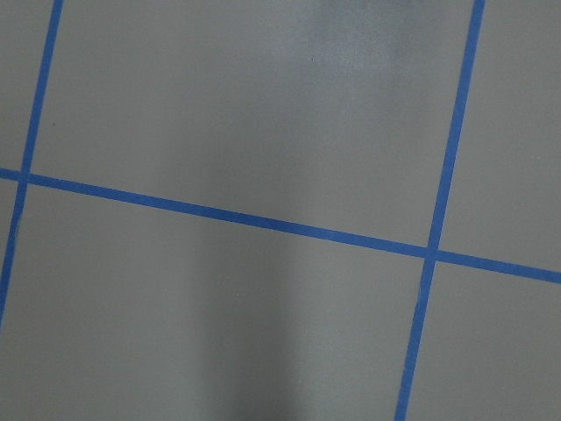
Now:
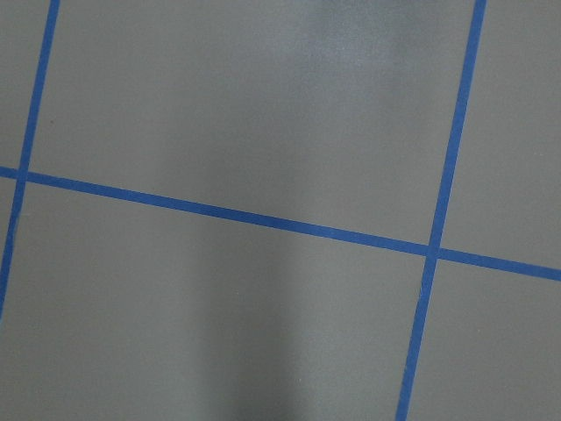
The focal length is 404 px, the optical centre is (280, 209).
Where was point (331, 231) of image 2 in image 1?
[331, 233]
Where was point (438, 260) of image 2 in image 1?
[437, 262]
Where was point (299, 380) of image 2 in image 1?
[298, 381]
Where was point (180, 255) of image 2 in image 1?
[180, 257]
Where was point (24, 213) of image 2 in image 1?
[26, 215]
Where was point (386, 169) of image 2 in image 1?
[385, 172]
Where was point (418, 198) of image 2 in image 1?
[417, 201]
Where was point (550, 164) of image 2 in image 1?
[547, 167]
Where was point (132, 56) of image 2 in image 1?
[134, 59]
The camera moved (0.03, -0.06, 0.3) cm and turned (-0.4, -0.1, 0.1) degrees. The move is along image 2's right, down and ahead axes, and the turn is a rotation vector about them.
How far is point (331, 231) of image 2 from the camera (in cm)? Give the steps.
Match in image 1: (331, 233)
Lens distortion: small
Without the rotation = (331, 233) rotated by (0.4, 0.1, -0.1) degrees = (332, 230)
Parallax in x = 332 - 331 = 1 px, too small to triangulate
Depth ≈ 37.9 cm
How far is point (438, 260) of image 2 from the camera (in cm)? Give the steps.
Match in image 1: (437, 262)
Lens distortion: small
Without the rotation = (437, 262) rotated by (0.4, 0.1, -0.1) degrees = (438, 259)
Parallax in y = 259 - 260 = -1 px, too small to triangulate
Depth ≈ 37.2 cm
